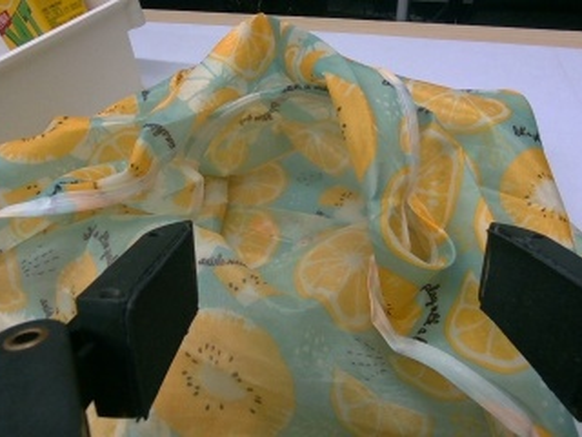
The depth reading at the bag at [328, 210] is 0.23 m.
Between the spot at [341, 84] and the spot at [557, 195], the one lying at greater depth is the spot at [557, 195].
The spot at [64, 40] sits 0.26 m from the camera.
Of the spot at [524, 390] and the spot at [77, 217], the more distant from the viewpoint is the spot at [77, 217].
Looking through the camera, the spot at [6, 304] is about 0.19 m away.
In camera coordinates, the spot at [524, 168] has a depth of 0.17 m.
